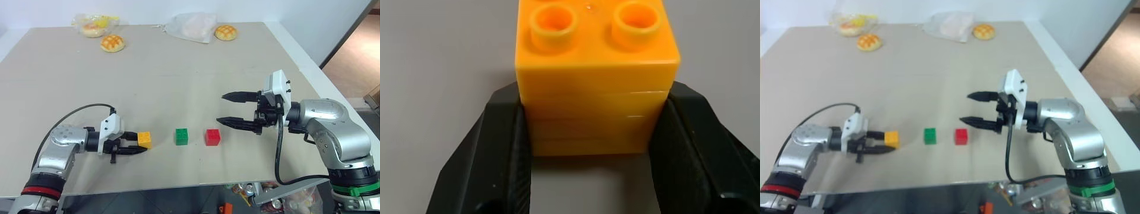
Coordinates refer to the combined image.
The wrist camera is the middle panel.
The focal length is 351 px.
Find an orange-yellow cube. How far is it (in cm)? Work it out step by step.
Pixel: (594, 54)
Edges: (515, 58), (679, 52)
Span in pixels = sqrt((679 - 515)^2 + (58 - 52)^2) = 164 px
True span ≈ 3.4 cm
Depth = focal length * true span / span in pixels = 351 * 3.4 / 164 = 7.3 cm
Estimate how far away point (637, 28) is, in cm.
7.1
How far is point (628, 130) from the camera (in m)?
0.087
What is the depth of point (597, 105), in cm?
8.0
